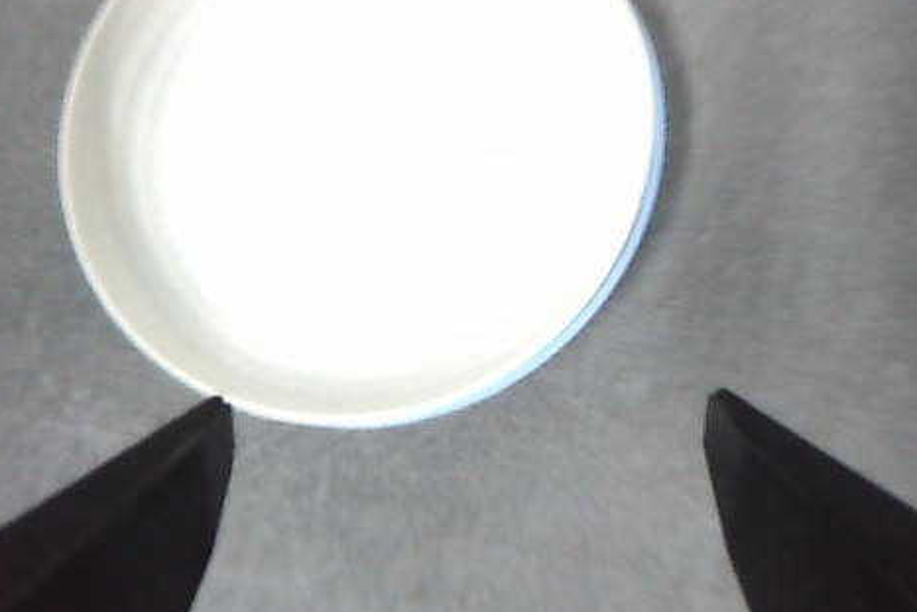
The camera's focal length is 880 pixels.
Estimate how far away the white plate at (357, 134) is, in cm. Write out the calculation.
Physical size ≈ 21.8 cm
Edge pixels: (58, 141), (664, 141)
Size in pixels = 664 − 58 = 606 px
Depth = focal length × physical size / size in pixels = 880 × 21.8 / 606 = 31.7 cm
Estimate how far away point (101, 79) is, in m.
0.343
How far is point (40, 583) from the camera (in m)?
0.077
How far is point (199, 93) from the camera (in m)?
0.344
